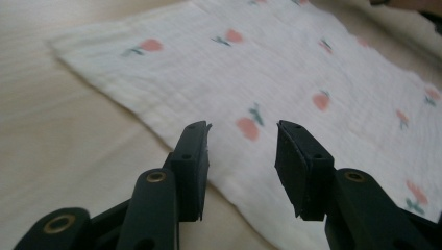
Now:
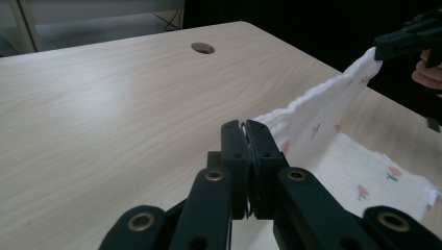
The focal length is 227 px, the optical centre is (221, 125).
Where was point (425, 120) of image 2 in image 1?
[434, 24]
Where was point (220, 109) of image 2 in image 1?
out of view
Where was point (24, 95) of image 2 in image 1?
out of view
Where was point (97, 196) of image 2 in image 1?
[11, 21]
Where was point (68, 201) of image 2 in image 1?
out of view
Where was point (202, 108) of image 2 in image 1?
out of view
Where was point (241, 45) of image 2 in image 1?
out of view
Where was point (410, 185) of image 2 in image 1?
[405, 75]
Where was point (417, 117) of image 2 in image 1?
[424, 21]
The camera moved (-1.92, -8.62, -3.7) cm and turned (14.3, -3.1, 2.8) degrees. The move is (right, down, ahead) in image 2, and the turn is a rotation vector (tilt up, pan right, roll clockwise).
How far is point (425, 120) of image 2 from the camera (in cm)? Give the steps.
In image 1: (434, 24)
Lens distortion: small
Without the rotation = (434, 24) rotated by (-14.3, 3.1, -2.8) degrees = (436, 73)
Parallax in y = 73 − 120 = -47 px
Pixels from centre = 73 − 125 = -52 px
Depth = (focal length × move down − pixels from centre × move ahead) / parallax = (227 × (-8.62) − (-52) × (-3.7)) / (-47) = (-1956.74 − 192.4) / (-47) = -2149.14 / (-47) = 45.7 cm
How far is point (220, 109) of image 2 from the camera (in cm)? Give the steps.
In image 1: out of view, so can't triangulate
Estimated depth ≈ 33.2 cm
